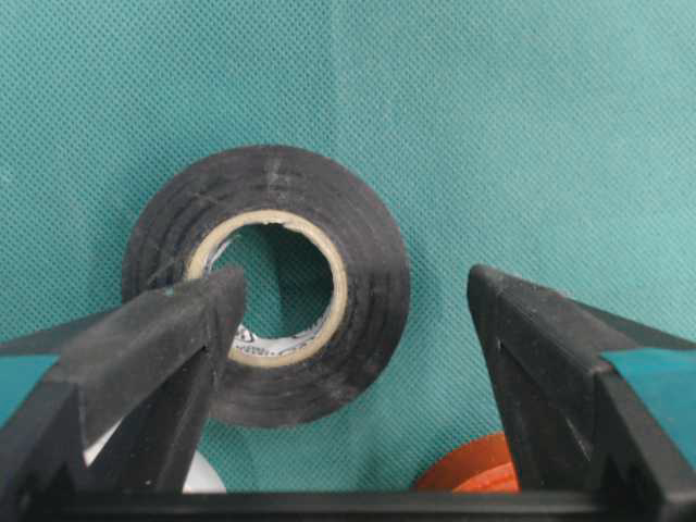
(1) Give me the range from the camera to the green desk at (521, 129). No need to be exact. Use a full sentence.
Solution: The estimated depth of the green desk at (521, 129) from the camera is 18 cm.
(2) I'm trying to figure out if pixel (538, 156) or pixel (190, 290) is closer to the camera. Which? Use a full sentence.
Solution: Weighing pixel (538, 156) against pixel (190, 290) for camera distance, the nearer is pixel (190, 290).
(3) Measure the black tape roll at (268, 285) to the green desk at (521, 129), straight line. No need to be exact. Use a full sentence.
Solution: The actual distance between the black tape roll at (268, 285) and the green desk at (521, 129) is close to 8 cm.
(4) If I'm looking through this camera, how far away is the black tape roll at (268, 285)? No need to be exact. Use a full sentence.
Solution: The photo places the black tape roll at (268, 285) at a depth of 18 cm.
